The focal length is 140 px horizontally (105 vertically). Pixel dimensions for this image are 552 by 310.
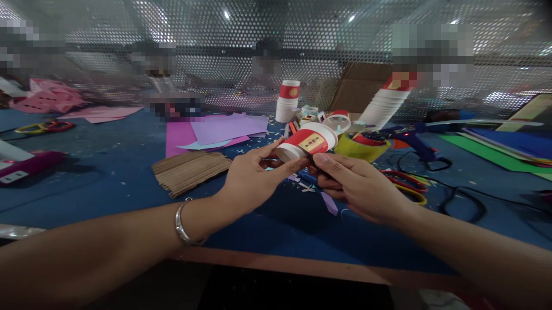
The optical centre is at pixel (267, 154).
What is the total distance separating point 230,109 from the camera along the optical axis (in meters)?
0.613

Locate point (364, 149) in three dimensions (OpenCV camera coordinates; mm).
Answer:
(206, -13, 289)

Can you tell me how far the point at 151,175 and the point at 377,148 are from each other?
1.524 feet

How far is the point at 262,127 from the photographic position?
1.523 feet

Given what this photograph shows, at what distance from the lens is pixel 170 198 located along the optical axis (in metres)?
0.223

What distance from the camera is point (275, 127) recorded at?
0.468 m

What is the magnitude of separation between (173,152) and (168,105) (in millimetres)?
288

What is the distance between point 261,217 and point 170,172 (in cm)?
20.8

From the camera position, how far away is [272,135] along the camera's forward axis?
1.378 feet

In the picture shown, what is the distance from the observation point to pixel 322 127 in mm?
201

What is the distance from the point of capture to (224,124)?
472mm

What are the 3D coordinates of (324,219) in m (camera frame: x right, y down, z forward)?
(0.086, 0.128, 0.203)

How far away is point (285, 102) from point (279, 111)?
0.046m

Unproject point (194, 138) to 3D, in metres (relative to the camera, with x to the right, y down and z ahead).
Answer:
(-0.207, -0.060, 0.387)

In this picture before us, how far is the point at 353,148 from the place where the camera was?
0.992 ft

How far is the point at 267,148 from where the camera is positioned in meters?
0.199
